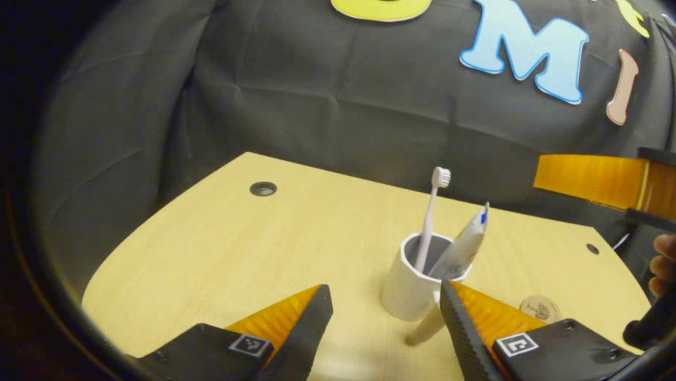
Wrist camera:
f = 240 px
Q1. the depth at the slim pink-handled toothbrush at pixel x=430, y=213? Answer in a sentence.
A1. Measured from the camera, the slim pink-handled toothbrush at pixel x=430, y=213 is 10 in away.

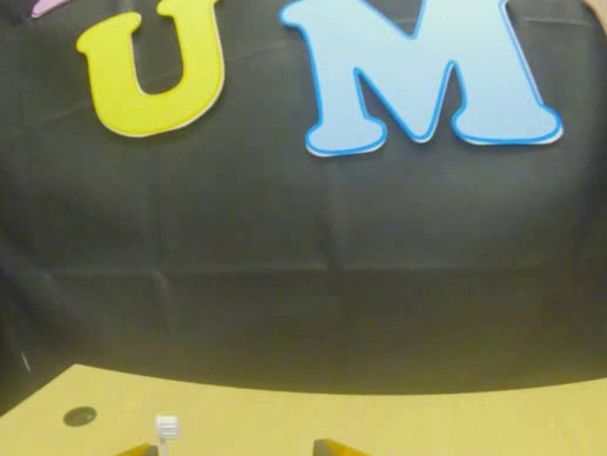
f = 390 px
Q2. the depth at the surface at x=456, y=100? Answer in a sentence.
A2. Measured from the camera, the surface at x=456, y=100 is 19 in away.

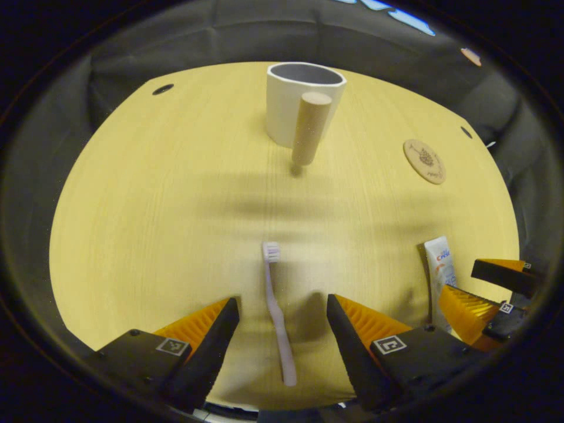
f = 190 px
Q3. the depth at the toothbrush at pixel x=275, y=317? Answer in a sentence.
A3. Measured from the camera, the toothbrush at pixel x=275, y=317 is 5 in away.

